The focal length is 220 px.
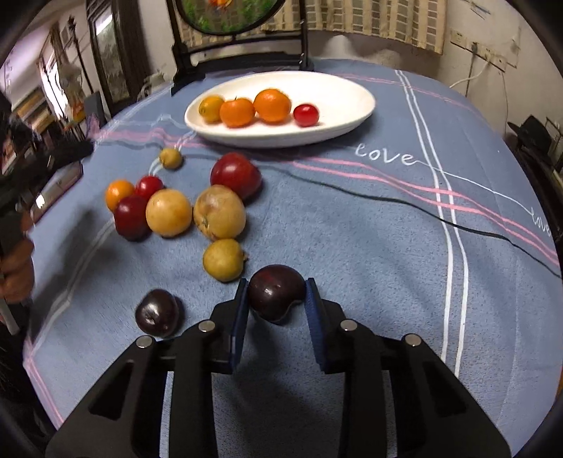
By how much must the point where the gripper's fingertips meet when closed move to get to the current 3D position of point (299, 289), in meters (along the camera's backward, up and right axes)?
(0.018, 0.005, 0.010)

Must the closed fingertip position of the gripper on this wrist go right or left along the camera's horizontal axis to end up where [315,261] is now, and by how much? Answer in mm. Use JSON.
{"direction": "right", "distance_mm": 23}

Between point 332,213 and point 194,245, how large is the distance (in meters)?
0.108

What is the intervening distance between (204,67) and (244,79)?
0.250 metres

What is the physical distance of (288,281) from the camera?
0.361ft

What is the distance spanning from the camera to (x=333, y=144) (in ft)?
0.702

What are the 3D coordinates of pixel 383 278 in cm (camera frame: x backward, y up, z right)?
(-12.5, -3.1, 6.7)

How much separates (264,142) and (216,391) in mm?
199

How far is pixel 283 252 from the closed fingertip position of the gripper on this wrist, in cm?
2.7

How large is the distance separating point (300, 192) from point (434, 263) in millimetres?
117

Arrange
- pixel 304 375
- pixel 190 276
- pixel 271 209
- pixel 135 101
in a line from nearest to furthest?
pixel 304 375
pixel 190 276
pixel 271 209
pixel 135 101

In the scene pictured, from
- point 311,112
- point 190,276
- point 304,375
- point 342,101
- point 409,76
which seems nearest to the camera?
point 304,375

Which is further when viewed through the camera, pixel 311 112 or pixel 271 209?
pixel 311 112

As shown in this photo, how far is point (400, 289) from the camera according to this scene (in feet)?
0.388

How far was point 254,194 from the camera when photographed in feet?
0.589

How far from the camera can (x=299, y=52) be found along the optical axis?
821 mm

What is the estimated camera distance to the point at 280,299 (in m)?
0.106

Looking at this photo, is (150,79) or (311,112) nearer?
(311,112)

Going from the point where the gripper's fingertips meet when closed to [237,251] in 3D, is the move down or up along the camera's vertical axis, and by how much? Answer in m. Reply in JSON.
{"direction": "up", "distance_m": 0.023}

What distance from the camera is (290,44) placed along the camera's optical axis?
31.23 inches

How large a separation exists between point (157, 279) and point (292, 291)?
104 mm

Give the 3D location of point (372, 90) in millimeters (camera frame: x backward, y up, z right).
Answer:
(-300, 248, 167)

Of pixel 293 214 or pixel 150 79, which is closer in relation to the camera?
pixel 293 214

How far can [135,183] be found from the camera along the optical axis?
21.7 cm

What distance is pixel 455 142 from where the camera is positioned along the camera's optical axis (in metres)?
0.199

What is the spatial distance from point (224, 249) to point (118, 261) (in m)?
0.112

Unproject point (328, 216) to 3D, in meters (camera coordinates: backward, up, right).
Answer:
(-0.155, 0.010, 0.036)
